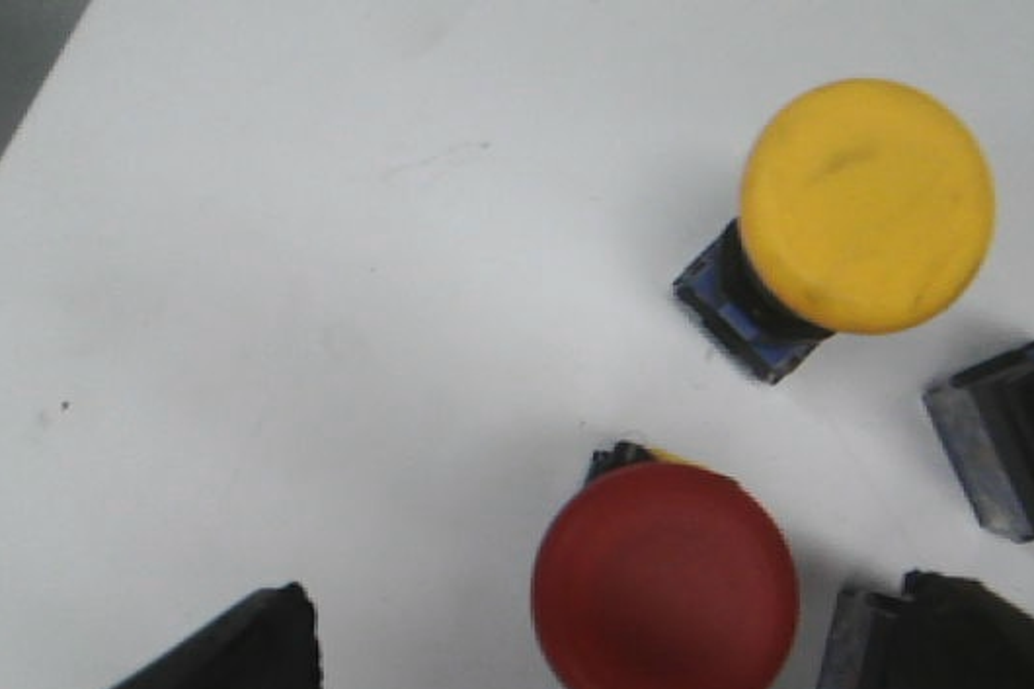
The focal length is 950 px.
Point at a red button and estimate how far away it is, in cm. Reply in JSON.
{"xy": [664, 584], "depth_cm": 13.7}
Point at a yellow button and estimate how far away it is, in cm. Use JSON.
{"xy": [867, 203], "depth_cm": 14.3}
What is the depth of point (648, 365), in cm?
21.4
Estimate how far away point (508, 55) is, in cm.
21.7
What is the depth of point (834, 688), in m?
0.20
